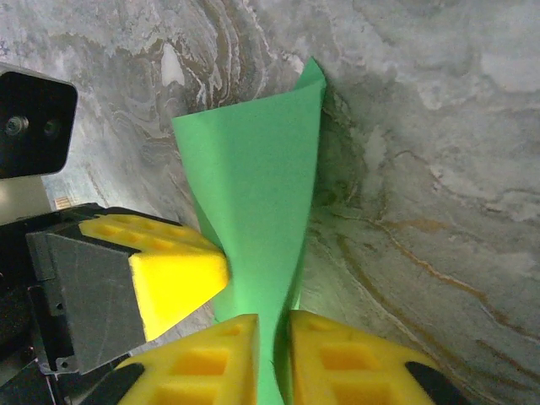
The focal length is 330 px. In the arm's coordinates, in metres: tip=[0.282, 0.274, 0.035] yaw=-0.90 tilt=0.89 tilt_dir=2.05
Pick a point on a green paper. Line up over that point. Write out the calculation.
Green paper: at (248, 152)
Going straight down, the gripper lands at: (321, 301)
Gap right in the picture ≈ -0.029 m
Gap up in the picture ≈ 0.045 m
Picture right, in the arm's axes = (cos(yaw), sin(yaw)) = (cos(-0.90), sin(-0.90)) = (0.622, -0.783)
Picture up, in the arm's axes = (-sin(yaw), cos(yaw)) = (0.783, 0.622)
Move = gap right × picture right + gap up × picture up = -0.029 × (0.622, -0.783) + 0.045 × (0.783, 0.622) = (0.017, 0.051) m
New position = tip + move = (0.282, 0.274) + (0.017, 0.051) = (0.299, 0.325) m
Length of the move = √(0.017² + 0.051²) = 0.054 m
Lined up already (within 0.02 m)? 0.054 ≥ 0.02, so no
